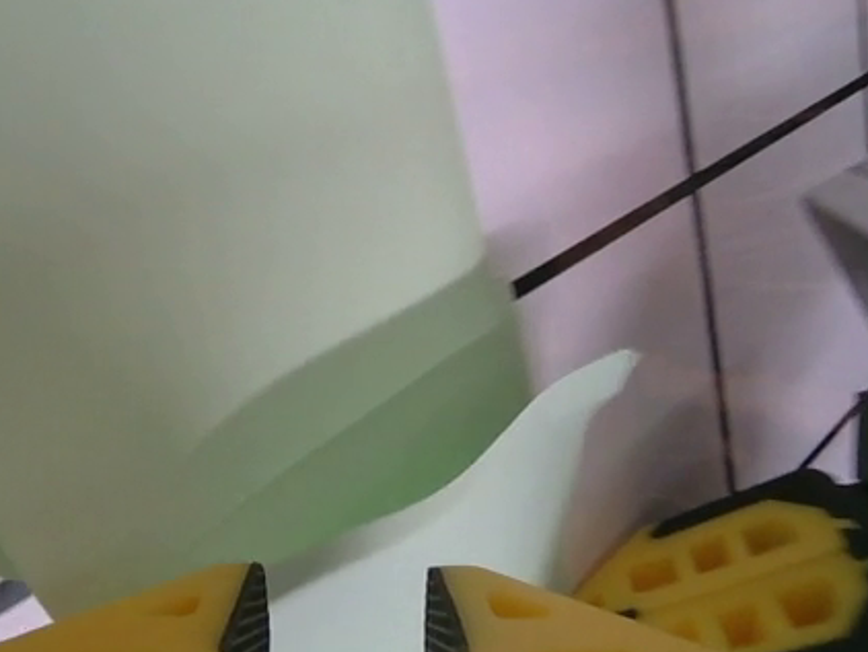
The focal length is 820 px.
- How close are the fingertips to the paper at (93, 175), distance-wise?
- 6 centimetres
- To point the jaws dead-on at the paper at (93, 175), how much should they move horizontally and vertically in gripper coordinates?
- left: 3 centimetres, up: 4 centimetres
